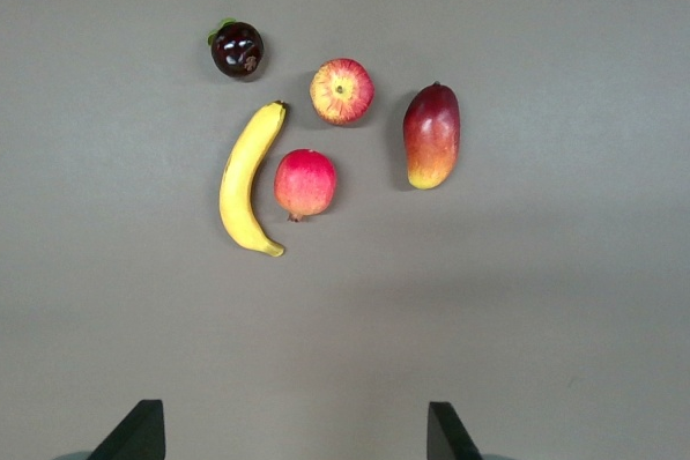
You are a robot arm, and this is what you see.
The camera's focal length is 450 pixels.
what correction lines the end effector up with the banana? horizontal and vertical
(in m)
Left 0.06 meters, then up 0.18 meters
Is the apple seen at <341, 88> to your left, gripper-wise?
No
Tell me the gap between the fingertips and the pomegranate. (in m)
About 0.38 meters
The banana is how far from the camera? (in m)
About 0.53 meters
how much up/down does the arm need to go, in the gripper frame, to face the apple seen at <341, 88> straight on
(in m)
Up 0.22 meters
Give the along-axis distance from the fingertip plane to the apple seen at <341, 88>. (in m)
About 0.36 meters
